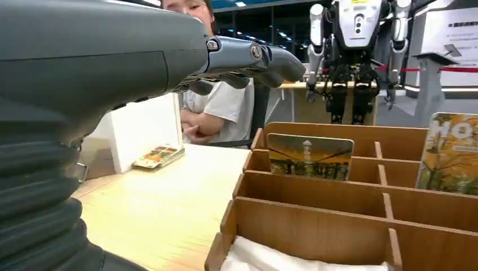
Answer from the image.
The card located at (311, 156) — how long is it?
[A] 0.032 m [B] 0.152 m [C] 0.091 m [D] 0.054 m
[D] 0.054 m

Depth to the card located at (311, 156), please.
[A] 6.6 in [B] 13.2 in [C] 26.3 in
[A] 6.6 in

